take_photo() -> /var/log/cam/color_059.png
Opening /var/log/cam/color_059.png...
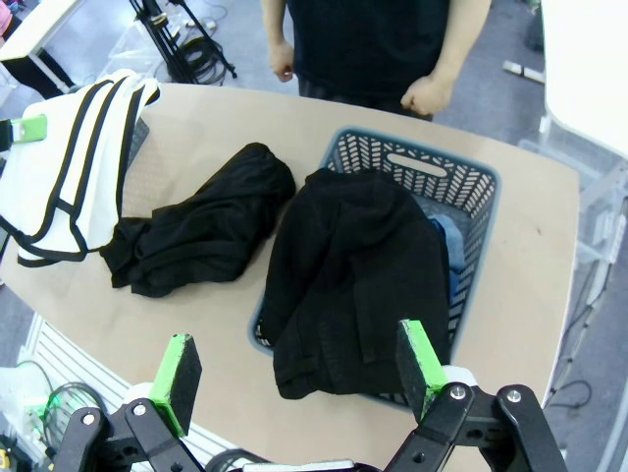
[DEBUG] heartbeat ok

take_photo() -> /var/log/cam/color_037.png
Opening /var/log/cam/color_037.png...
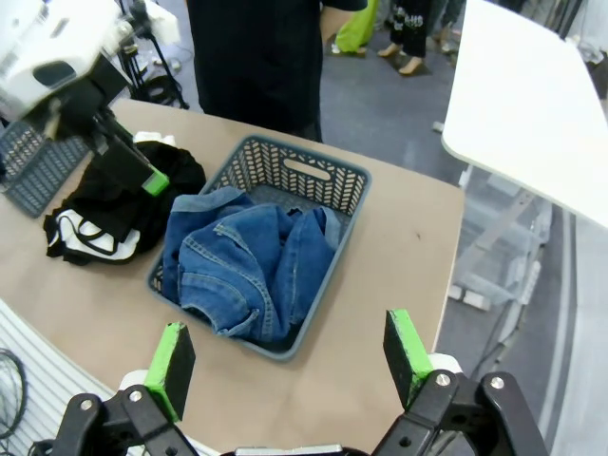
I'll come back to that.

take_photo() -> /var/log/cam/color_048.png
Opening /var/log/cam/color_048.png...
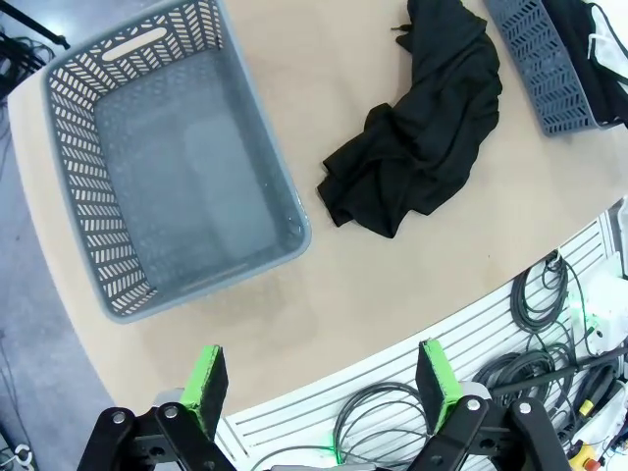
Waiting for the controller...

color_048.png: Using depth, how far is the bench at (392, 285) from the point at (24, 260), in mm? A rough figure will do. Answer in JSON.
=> {"answer_mm": 1520}
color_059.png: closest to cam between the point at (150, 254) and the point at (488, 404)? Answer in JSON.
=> {"answer": "point at (488, 404)"}
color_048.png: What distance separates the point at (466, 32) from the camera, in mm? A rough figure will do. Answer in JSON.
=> {"answer_mm": 391}
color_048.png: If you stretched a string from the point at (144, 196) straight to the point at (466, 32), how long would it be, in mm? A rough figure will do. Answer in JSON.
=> {"answer_mm": 481}
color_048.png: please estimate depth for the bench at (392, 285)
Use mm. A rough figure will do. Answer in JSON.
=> {"answer_mm": 467}
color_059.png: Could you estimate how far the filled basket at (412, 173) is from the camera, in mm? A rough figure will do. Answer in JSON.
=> {"answer_mm": 484}
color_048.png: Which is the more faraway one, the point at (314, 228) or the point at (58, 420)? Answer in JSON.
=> {"answer": "point at (58, 420)"}
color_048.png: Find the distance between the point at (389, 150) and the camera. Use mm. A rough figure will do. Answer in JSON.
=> {"answer_mm": 411}
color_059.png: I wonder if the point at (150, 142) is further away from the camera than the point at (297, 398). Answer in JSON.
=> {"answer": true}
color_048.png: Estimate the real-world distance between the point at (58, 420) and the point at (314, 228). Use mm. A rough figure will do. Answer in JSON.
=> {"answer_mm": 1664}
